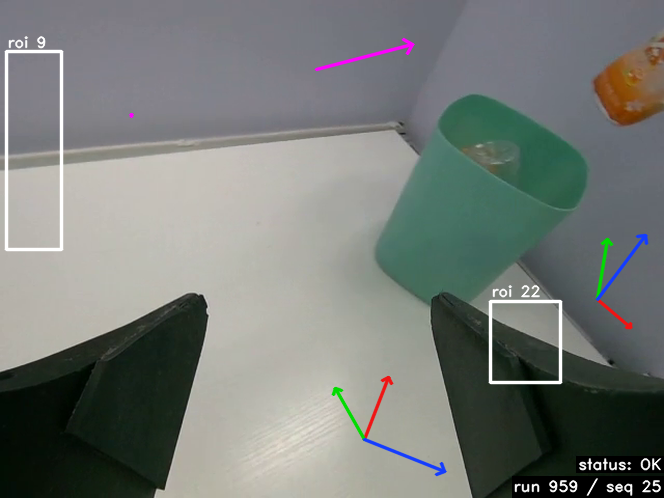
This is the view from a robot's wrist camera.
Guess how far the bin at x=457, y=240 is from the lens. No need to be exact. Roughly 548 millimeters.
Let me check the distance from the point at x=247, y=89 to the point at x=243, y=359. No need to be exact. 479 millimeters or so.
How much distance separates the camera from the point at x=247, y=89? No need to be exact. Around 723 millimeters.
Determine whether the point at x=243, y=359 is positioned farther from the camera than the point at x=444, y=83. no
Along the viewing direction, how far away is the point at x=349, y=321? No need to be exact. Estimated at 598 millimeters.
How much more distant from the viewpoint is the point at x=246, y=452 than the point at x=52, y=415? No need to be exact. By about 375 millimeters.
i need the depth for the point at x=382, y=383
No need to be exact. It's about 551 millimeters away.
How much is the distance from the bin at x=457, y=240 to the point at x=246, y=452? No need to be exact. That's roughly 369 millimeters.
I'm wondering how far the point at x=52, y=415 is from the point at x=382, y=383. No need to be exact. 516 millimeters
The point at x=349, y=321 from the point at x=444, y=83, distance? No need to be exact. 630 millimeters or so.
